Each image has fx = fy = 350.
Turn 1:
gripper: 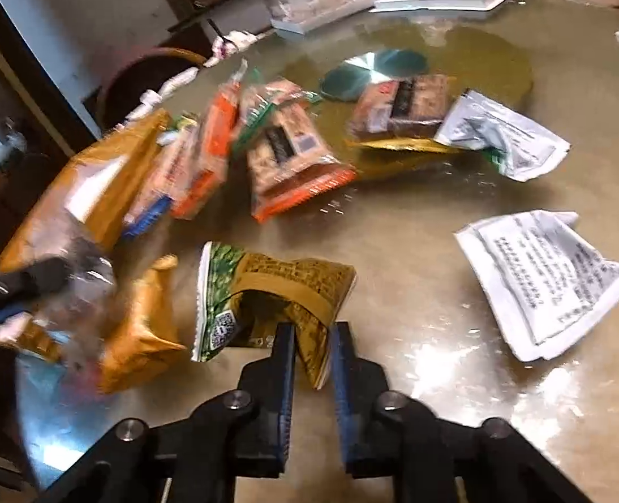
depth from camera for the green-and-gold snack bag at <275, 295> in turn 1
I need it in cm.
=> 12.8
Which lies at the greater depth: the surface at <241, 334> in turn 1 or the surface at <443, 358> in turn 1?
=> surface at <443, 358> in turn 1
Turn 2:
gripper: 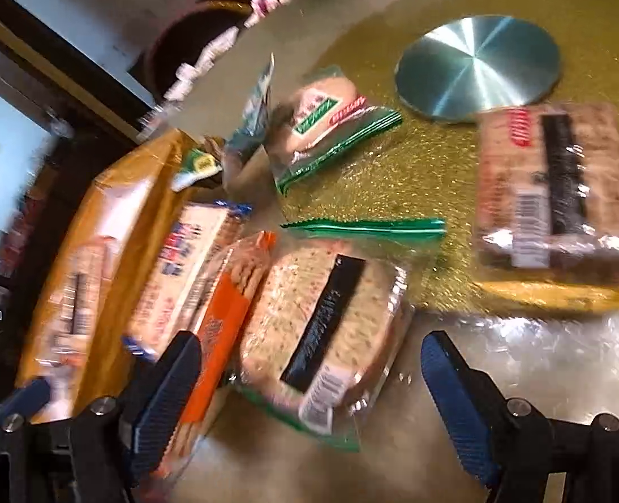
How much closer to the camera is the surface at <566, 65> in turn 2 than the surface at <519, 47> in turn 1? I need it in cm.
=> 15.7
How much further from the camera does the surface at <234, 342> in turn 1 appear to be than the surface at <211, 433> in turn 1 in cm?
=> 7.0
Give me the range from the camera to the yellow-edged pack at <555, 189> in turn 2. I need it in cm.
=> 10.0
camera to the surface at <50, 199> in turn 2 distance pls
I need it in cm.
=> 98.9
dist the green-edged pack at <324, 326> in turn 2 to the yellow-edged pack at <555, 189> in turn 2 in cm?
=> 10.2
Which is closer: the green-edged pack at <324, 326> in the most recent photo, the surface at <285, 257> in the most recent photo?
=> green-edged pack at <324, 326> in the most recent photo
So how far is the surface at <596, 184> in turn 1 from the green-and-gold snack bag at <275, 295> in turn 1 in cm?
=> 22.2
